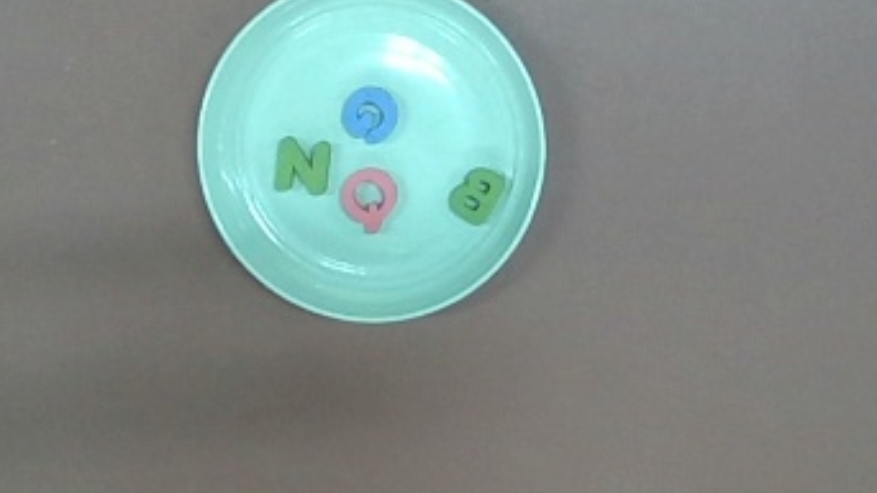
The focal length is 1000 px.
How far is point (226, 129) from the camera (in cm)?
57.4
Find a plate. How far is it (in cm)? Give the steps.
Location: (373, 132)
Endpoints: (198, 148), (544, 148)
Size in pixels = 544 − 198 = 346 px
Physical size ≈ 19.8 cm
Distance from the camera = focal length × physical size ÷ size in pixels = 1000 × 19.8 ÷ 346 = 57.2 cm
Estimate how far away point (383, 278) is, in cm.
59.1
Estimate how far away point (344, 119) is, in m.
0.58
